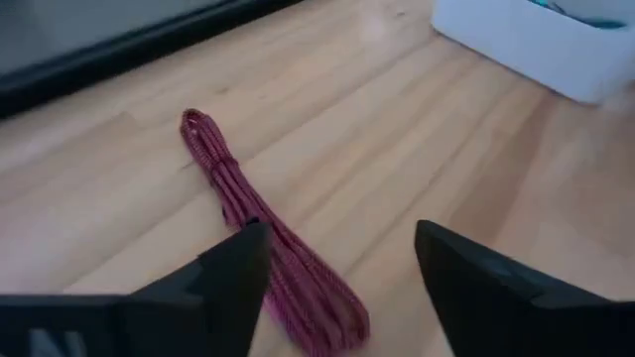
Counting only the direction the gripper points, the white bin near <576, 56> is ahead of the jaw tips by 17.9cm.
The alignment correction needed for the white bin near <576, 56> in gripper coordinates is 19.6cm to the right and 6.3cm up.
